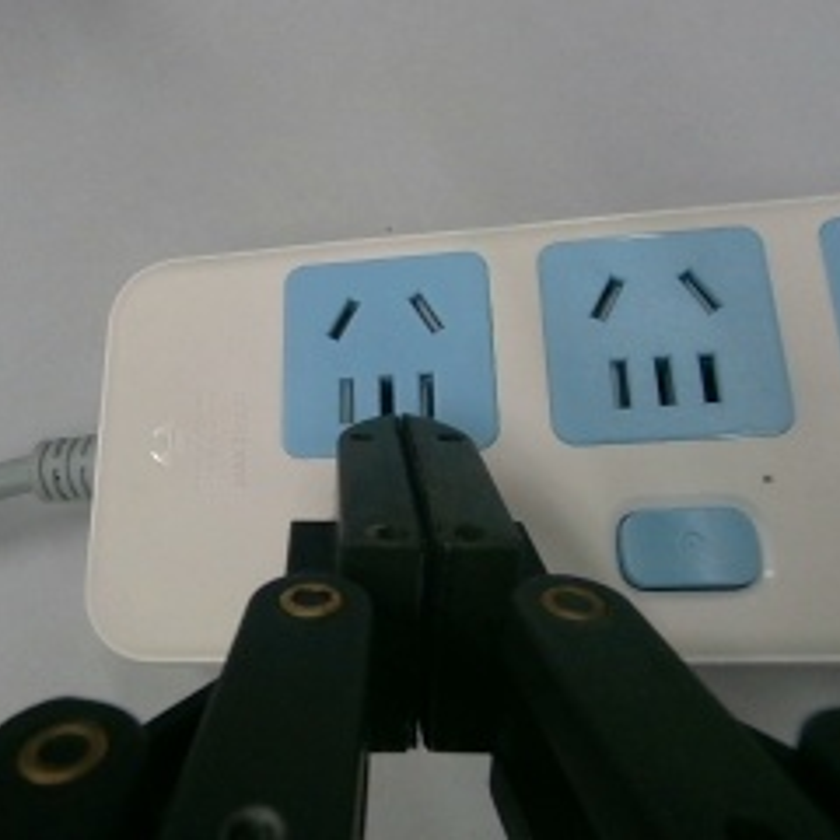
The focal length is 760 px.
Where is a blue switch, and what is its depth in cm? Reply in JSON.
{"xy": [691, 547], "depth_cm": 10.6}
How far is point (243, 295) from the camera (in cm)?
13.3
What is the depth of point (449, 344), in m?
0.12
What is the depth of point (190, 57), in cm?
19.0
